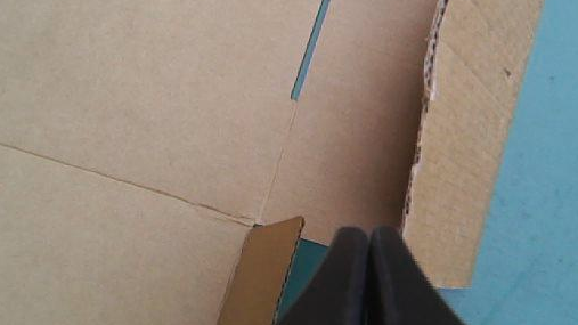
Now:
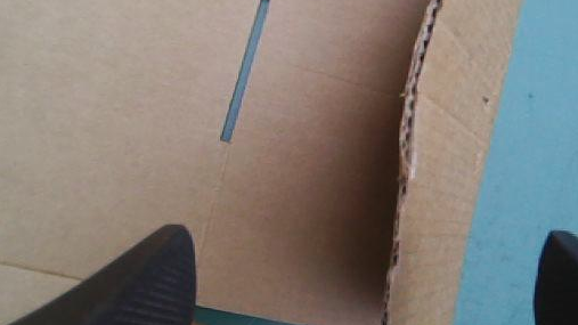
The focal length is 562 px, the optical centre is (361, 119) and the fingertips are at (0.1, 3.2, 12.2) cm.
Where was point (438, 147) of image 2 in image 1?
[458, 91]
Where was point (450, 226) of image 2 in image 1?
[470, 164]
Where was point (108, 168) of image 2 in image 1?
[205, 114]
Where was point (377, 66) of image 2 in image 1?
[419, 46]
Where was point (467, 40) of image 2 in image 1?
[486, 12]
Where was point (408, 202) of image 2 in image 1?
[429, 119]
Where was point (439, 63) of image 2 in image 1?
[458, 21]
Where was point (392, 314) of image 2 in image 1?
[415, 199]
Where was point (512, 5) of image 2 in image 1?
out of view
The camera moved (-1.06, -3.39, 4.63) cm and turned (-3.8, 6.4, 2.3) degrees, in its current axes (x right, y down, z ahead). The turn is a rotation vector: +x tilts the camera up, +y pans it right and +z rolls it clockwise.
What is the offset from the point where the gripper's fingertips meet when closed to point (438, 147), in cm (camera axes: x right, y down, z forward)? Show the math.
Match in image 1: (458, 91)
Lens distortion: small
Without the rotation = (458, 91) rotated by (3.8, -6.4, -2.3) degrees = (393, 51)
Shift in y = 51 − 147 = -96 px
Pixels from centre = 51 − 119 = -68 px
Depth = (focal length × move down − pixels from centre × move ahead) ÷ shift = (562 × (-3.39) − (-68) × 4.63) ÷ (-96) = (-1905.18 − (-314.84)) ÷ (-96) = -1590.34 ÷ (-96) = 16.6 cm
Right of the camera = (x − centre x) × depth ÷ focal length = (438 − 361) × 16.6 ÷ 562 = 2.3 cm
Down from the camera = (y − centre y) × depth ÷ focal length = (147 − 119) × 16.6 ÷ 562 = 0.8 cm
From the fingertips = (right, down, depth) − fingertips = (2.3, 0.8, 16.6) − (0.1, 3.2, 12.2) = (2.2, -2.4, 4.4) cm
Between the fingers? no
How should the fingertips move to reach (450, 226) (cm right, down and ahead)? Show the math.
Match in image 1: (470, 164)
Lens distortion: small
Without the rotation = (470, 164) rotated by (3.8, -6.4, -2.3) degrees = (407, 123)
Shift in y = 123 − 226 = -103 px
Pixels from centre = 123 − 119 = 4 px
Depth = (focal length × move down − pixels from centre × move ahead) ÷ shift = (562 × (-3.39) − 4 × 4.63) ÷ (-103) = (-1905.18 − 18.52) ÷ (-103) = -1923.7 ÷ (-103) = 18.7 cm
Right of the camera = (x − centre x) × depth ÷ focal length = (450 − 361) × 18.7 ÷ 562 = 3.0 cm
Down from the camera = (y − centre y) × depth ÷ focal length = (226 − 119) × 18.7 ÷ 562 = 3.6 cm
From the fingertips = (right, down, depth) − fingertips = (3.0, 3.6, 18.7) − (0.1, 3.2, 12.2) = (2.9, 0.4, 6.5) cm
Between the fingers? no
